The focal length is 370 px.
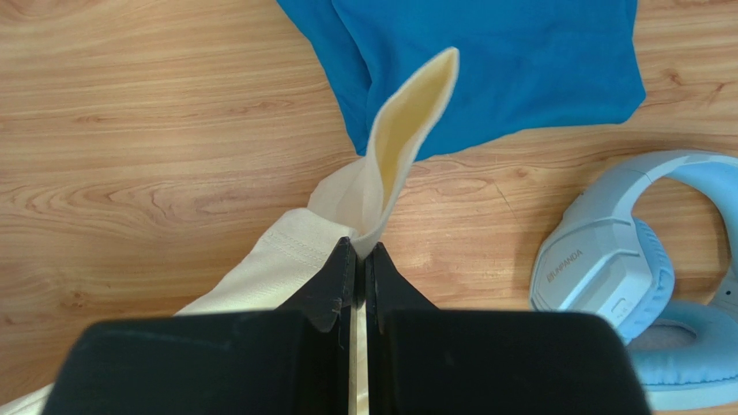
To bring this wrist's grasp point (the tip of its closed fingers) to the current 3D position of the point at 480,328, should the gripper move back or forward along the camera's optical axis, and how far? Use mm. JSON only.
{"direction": "back", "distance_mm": 116}

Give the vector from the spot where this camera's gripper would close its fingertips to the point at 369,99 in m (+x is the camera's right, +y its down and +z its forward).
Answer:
(0.005, -0.093, 0.115)

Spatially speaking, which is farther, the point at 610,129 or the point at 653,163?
the point at 610,129

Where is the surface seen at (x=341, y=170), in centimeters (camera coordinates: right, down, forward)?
(-2.0, -3.1, 32.2)

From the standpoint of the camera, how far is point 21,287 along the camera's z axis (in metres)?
0.358

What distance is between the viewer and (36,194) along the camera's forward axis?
0.334 metres

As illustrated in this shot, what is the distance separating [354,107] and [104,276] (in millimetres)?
287

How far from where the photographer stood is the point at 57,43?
0.989 feet

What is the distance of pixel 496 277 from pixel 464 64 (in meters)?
0.194

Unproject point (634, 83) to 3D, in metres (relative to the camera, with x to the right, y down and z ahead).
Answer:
(0.202, -0.091, 0.274)

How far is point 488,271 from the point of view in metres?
0.347

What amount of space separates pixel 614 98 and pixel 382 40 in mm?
180

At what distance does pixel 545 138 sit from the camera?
31.5cm

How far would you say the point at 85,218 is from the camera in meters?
0.339

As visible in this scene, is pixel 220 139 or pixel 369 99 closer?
pixel 369 99

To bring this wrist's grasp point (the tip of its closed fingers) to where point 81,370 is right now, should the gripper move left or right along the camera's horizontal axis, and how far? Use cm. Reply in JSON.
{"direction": "left", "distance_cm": 2.4}

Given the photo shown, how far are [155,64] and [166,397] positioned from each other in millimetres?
342

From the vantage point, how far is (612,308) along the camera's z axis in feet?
0.832

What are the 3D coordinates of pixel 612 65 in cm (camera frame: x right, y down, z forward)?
(18.6, -10.5, 27.6)

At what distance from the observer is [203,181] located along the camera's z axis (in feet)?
1.079

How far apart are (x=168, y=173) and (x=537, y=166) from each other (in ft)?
1.063

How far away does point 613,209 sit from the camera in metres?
0.270

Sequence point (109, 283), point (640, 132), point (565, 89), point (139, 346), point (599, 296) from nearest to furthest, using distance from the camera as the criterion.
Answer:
point (139, 346) < point (599, 296) < point (565, 89) < point (640, 132) < point (109, 283)

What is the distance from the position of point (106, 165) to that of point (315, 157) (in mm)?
186

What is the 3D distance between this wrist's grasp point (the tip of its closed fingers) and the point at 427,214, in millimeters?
193

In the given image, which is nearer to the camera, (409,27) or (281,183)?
(409,27)

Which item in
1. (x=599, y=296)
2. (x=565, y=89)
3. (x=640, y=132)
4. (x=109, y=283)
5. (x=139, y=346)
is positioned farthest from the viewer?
(x=109, y=283)
